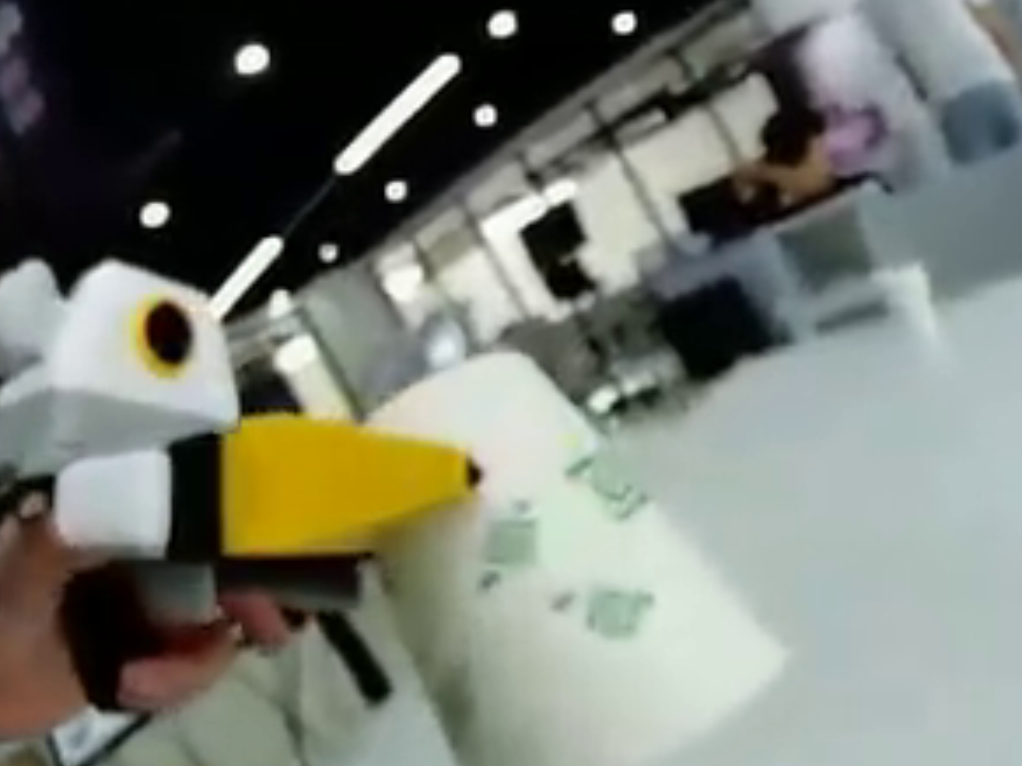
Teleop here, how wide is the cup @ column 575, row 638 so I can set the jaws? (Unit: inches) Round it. 2 in
